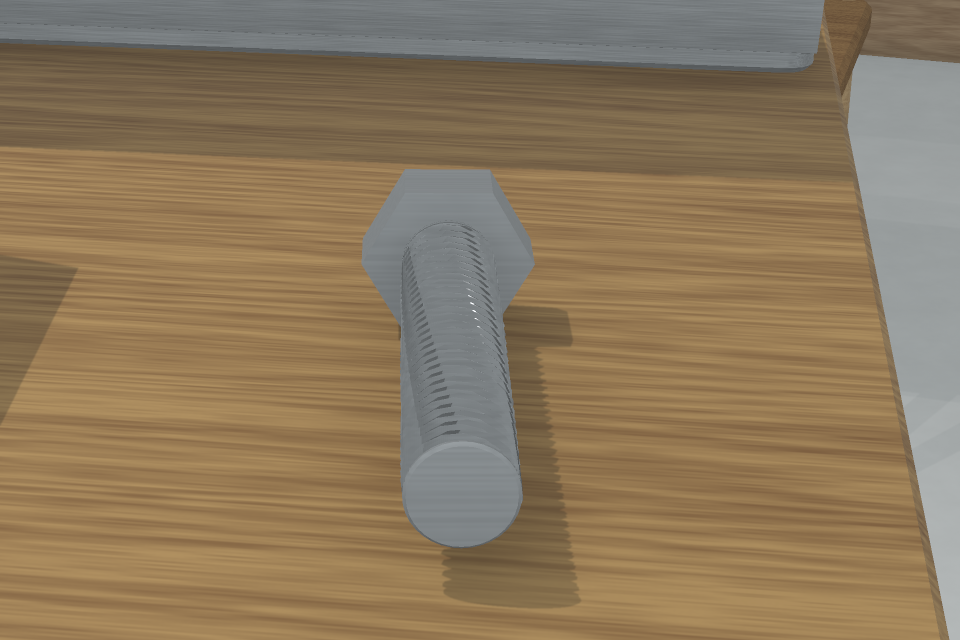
Operator: From the camera's point of view, how much farther is the spot at column 146, row 103 than the bolt seen at column 453, row 347? Measure in m. Number only.
Robot: 0.221
Operator: what is distance of the spot at column 737, row 568 to the camera
Measure in m. Number only.
Robot: 0.324
Operator: Tell me the distance from the camera to the spot at column 149, row 26. Measure in m. Number only.
Robot: 0.615
Operator: Give an estimate of the distance between the bolt seen at column 453, row 347 and the spot at column 149, row 26. Measure in m. Number only.
Robot: 0.304
Operator: What's the length of the vector from the spot at column 146, row 103 to the spot at column 364, row 260? Measure in m. Number only.
Robot: 0.182
Operator: Farther one, the spot at column 442, row 344 or the spot at column 364, row 260?
Robot: spot at column 364, row 260
Operator: Camera-to-spot at column 469, row 481 range? Measure in m. Number only.
Robot: 0.311
